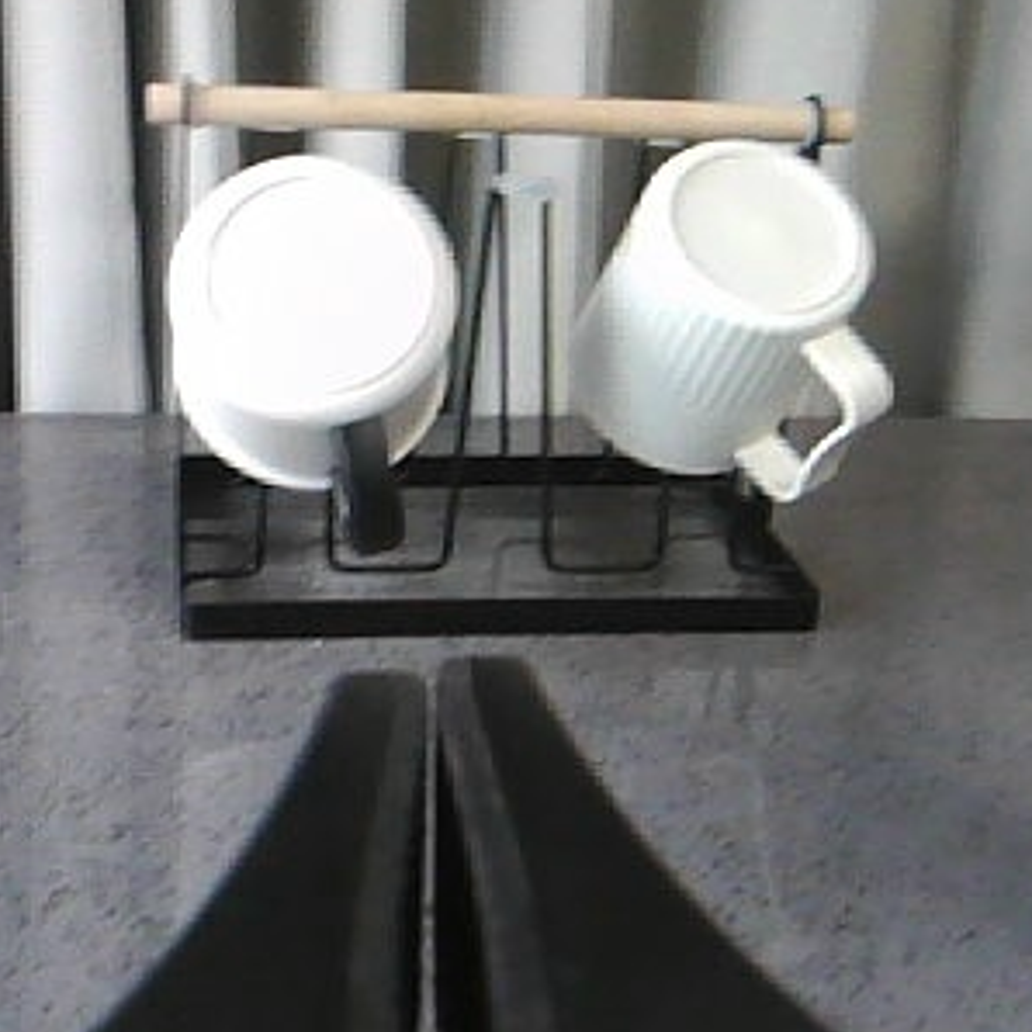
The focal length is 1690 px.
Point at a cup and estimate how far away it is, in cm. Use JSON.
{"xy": [735, 271], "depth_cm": 52.6}
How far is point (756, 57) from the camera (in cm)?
74.0
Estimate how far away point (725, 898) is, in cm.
45.3
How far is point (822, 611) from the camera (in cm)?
61.4
